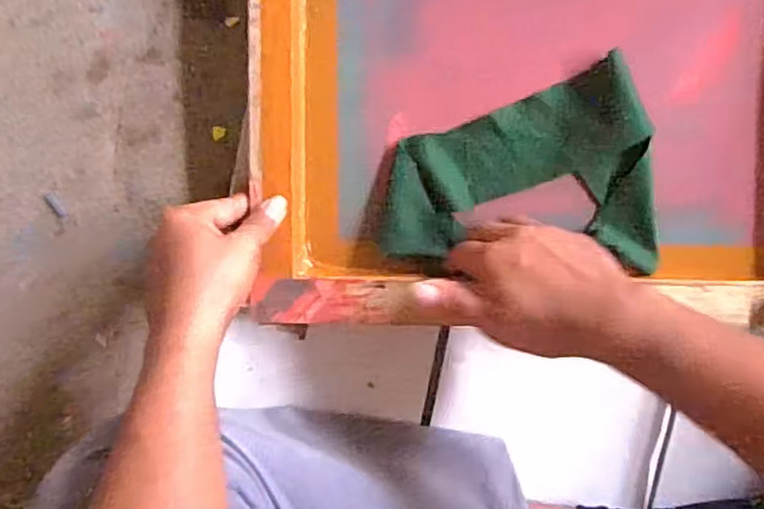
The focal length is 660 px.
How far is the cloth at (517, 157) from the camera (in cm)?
51.9
